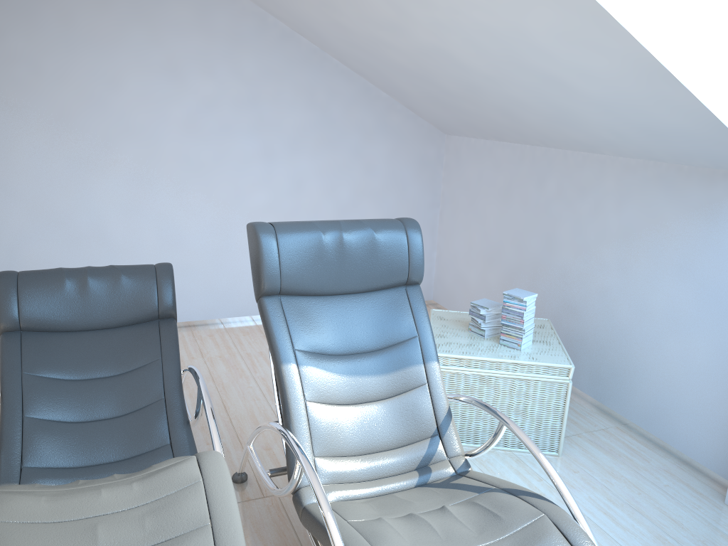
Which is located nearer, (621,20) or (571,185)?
(621,20)

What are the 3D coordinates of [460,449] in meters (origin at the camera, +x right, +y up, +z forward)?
(0.38, -0.69, 2.47)

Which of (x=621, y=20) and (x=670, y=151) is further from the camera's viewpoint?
(x=670, y=151)

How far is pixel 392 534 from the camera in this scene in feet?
6.03

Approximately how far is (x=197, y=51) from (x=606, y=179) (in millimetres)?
2846

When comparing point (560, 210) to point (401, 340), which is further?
point (560, 210)

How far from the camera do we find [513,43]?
2833 millimetres

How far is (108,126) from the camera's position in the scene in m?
4.29

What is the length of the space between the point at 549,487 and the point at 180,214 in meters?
3.12

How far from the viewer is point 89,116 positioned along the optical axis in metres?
4.23

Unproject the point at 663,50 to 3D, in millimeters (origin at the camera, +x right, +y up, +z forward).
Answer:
(1103, 818, 2321)

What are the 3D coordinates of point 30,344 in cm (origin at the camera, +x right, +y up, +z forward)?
(-139, -30, 264)

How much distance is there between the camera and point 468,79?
3.63 m

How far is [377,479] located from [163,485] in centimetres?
88

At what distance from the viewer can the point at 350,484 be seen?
229 cm

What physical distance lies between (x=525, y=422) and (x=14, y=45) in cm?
382

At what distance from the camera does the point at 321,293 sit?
258 centimetres

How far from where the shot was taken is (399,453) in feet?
7.94

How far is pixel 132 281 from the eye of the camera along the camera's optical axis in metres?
2.87

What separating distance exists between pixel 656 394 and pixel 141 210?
3.54 metres

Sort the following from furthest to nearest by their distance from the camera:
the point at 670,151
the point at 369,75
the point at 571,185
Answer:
1. the point at 369,75
2. the point at 571,185
3. the point at 670,151

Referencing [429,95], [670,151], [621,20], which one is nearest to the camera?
[621,20]

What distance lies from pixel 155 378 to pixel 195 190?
2.27m
